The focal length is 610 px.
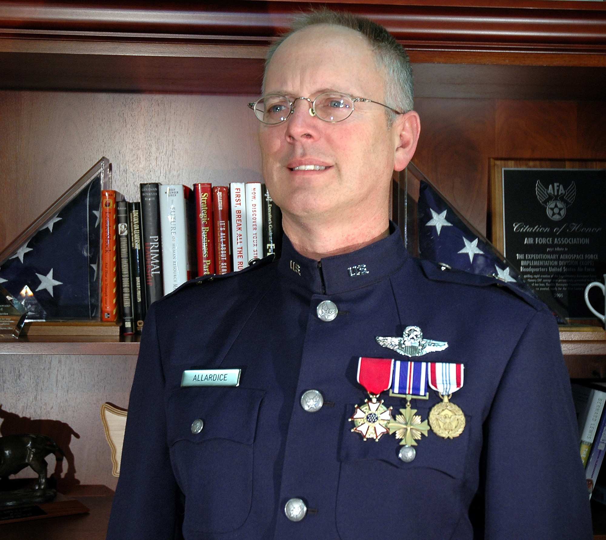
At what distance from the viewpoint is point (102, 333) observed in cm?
129

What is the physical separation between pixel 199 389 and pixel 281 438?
0.53ft

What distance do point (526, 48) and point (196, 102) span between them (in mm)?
762

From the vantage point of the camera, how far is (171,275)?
1315 millimetres

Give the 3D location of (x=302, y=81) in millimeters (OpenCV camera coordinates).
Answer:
(-1, -291, 945)

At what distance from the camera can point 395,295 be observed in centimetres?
93

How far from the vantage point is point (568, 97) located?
150 centimetres

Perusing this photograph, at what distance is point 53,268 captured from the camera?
135cm

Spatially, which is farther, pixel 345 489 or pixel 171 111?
pixel 171 111

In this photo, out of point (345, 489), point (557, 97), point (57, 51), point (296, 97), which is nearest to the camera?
point (345, 489)

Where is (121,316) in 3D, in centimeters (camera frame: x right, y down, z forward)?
(-39, 10, 133)

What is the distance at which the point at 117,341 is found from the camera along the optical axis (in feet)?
4.14

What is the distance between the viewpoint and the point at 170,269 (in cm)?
132

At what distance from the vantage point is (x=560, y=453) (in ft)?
2.69

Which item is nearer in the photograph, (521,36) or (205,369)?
(205,369)

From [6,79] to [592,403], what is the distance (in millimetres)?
1467

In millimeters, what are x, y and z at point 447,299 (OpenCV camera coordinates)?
(217, 44, 924)

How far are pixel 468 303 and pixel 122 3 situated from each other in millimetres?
821

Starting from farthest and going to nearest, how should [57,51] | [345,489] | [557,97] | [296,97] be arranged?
[557,97] > [57,51] > [296,97] > [345,489]

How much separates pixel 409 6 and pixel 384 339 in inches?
25.5

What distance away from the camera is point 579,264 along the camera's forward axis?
4.98 feet

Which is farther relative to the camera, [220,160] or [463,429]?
[220,160]

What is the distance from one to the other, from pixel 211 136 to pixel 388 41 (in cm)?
62
